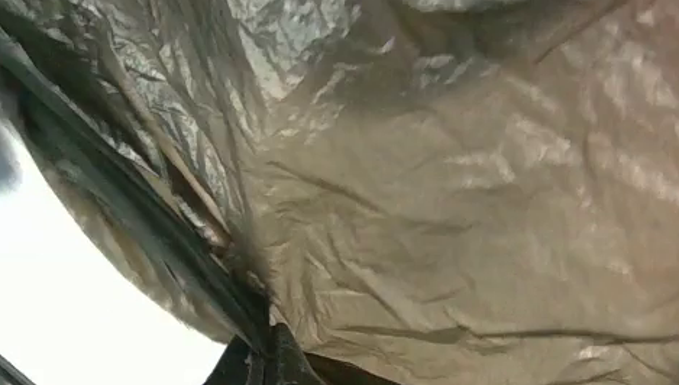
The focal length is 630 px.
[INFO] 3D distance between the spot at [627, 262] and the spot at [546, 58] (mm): 97
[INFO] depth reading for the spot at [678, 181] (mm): 287
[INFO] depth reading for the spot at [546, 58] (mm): 294
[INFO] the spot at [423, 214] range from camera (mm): 290
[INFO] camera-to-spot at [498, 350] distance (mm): 289
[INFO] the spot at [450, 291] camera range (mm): 291
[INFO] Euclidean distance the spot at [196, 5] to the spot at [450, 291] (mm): 171
